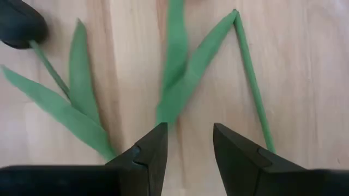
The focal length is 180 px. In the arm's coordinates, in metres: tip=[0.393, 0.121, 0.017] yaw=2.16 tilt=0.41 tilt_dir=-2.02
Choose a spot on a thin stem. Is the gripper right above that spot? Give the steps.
Thin stem: at (252, 81)
Going straight down, the gripper lands at: (196, 123)
Offset right in the image: about 0.039 m
Offset up in the image: about 0.031 m
Image right, in the arm's axes = (cos(yaw), sin(yaw)) = (cos(2.16), sin(2.16)) = (-0.556, 0.831)
Image up, in the arm's axes = (-sin(yaw), cos(yaw)) = (-0.831, -0.556)
Move = offset right * image right + offset up * image up = 0.039 * (-0.556, 0.831) + 0.031 * (-0.831, -0.556) = (-0.047, 0.015) m
Goal = tip + move = (0.393, 0.121) + (-0.047, 0.015) = (0.346, 0.136) m
Distance to move = sqrt((-0.047)^2 + 0.015^2) = 0.049 m
Lined up (within 0.02 m)? 0.049 >= 0.02, so no
